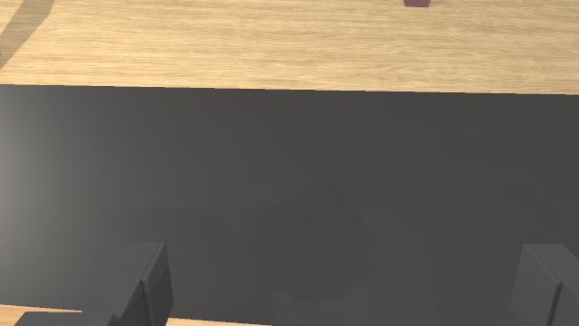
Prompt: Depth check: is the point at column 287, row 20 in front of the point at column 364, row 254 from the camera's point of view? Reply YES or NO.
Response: NO

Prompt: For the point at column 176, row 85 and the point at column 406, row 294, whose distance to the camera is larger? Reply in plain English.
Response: Depth comparison of the point at column 176, row 85 and the point at column 406, row 294: the farther is the point at column 176, row 85.

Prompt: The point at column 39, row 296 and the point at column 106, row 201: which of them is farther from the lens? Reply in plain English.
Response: Of the point at column 39, row 296 and the point at column 106, row 201, the camera is farther from the point at column 106, row 201.

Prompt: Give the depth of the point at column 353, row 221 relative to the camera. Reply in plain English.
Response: The estimated depth of the point at column 353, row 221 from the camera is 19.5cm.

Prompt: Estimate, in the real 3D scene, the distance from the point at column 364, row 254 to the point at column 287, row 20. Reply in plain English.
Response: In the real scene, the point at column 364, row 254 and the point at column 287, row 20 are separated by 170.7cm, point to point.

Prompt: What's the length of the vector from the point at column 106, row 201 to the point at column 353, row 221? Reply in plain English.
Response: The distance separating the point at column 106, row 201 and the point at column 353, row 221 is roughly 10.5cm.

